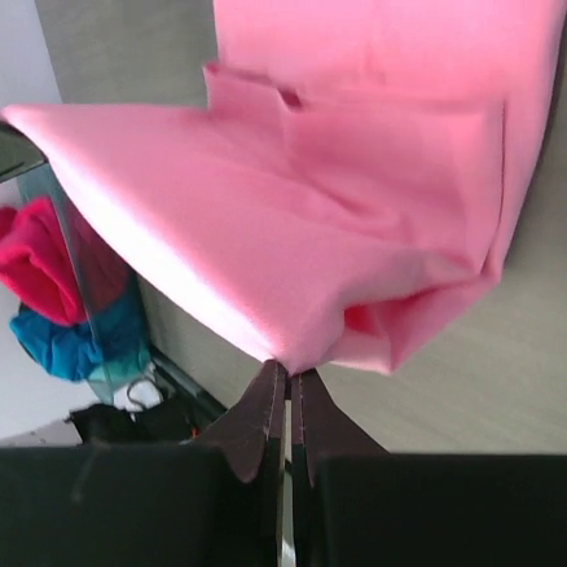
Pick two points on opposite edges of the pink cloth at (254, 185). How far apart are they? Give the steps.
Real size ~ 19.4 cm
Edge pixels: (64, 185), (527, 185)
Size in pixels = 527 - 64 = 463 px
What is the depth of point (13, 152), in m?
0.27
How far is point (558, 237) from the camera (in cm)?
19.7
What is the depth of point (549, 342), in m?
0.21
